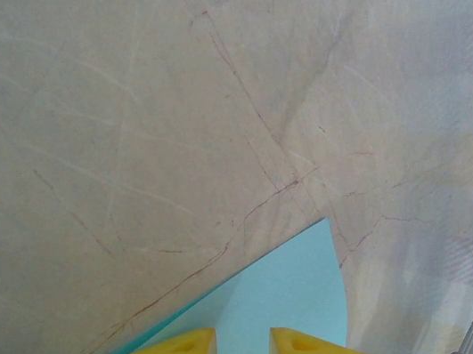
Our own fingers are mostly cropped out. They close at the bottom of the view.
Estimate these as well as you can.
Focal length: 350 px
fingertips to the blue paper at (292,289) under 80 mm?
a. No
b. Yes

b

